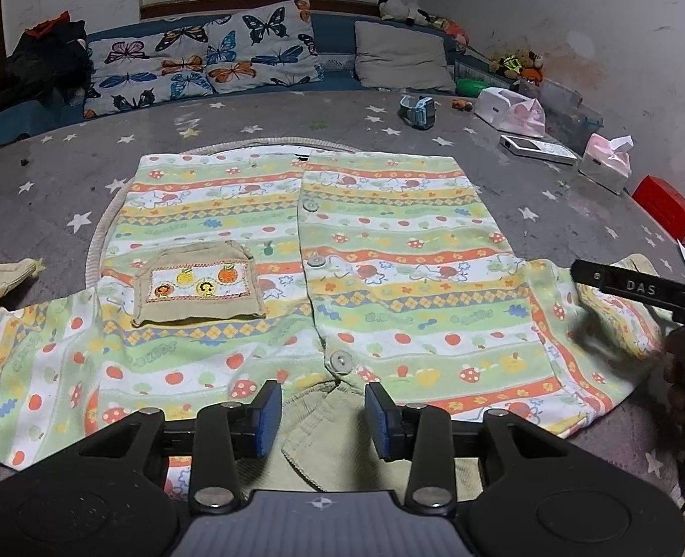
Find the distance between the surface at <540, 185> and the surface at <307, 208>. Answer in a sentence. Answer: As the crow flies, the surface at <540, 185> to the surface at <307, 208> is 0.326 metres.
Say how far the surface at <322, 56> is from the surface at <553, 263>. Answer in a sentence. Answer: Taking depth into account, the surface at <322, 56> and the surface at <553, 263> are 1.973 metres apart.
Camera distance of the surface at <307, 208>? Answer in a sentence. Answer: Seen from the camera, the surface at <307, 208> lies at a depth of 0.307 metres.
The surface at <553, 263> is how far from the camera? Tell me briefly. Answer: The depth of the surface at <553, 263> is 0.283 metres.
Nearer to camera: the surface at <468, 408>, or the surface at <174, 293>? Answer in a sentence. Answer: Comparing how far the surface at <468, 408> and the surface at <174, 293> are from the camera, the nearer is the surface at <468, 408>.
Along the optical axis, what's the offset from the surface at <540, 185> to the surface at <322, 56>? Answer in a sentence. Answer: The distance from the camera to the surface at <322, 56> exceeds that to the surface at <540, 185> by 1.374 metres.
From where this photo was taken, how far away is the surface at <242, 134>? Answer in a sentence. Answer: Seen from the camera, the surface at <242, 134> lies at a depth of 0.407 metres.
